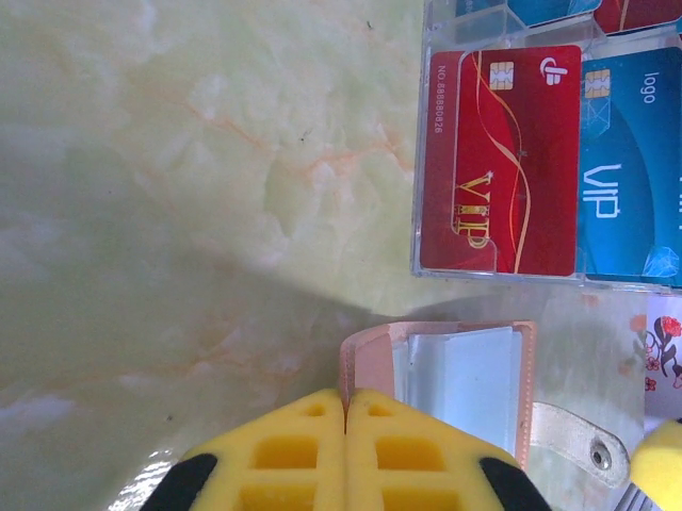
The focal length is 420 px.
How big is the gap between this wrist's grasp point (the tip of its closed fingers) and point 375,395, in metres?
0.01

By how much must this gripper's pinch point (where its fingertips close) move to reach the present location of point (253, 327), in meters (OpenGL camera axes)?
(-0.024, 0.011, -0.014)

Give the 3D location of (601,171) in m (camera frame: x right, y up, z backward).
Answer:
(0.094, 0.030, -0.150)

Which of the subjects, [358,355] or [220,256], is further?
[358,355]

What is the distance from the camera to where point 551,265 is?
150mm

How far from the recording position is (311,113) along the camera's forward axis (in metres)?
0.12

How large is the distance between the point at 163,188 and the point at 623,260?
15.4 centimetres

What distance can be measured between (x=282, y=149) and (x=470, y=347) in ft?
0.35

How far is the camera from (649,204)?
14.8 centimetres

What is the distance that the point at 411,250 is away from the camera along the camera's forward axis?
0.531ft

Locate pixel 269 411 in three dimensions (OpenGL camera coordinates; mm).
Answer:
(-20, -42, -113)

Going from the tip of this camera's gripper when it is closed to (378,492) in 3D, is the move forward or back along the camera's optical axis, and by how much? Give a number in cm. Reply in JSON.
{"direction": "back", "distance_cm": 4.4}

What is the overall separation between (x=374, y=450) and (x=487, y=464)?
0.053 ft

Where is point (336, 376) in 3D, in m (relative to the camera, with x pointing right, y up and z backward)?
(-0.002, -0.038, -0.132)

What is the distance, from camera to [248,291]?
0.356ft

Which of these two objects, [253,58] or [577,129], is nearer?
[253,58]

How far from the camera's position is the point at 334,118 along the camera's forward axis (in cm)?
13.1

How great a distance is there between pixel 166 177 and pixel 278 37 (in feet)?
0.17

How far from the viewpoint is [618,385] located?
0.46 m

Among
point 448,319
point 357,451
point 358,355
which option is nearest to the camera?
point 357,451

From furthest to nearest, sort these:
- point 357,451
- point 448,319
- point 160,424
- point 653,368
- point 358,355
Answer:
1. point 653,368
2. point 448,319
3. point 358,355
4. point 160,424
5. point 357,451

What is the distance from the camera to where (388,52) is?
0.15 meters

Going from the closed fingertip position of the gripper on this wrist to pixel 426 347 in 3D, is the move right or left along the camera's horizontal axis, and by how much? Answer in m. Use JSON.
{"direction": "right", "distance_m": 0.031}

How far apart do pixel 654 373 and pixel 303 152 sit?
0.74 meters

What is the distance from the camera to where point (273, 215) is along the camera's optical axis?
4.49 inches

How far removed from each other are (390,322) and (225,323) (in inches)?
2.69

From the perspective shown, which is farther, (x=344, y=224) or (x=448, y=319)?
(x=448, y=319)
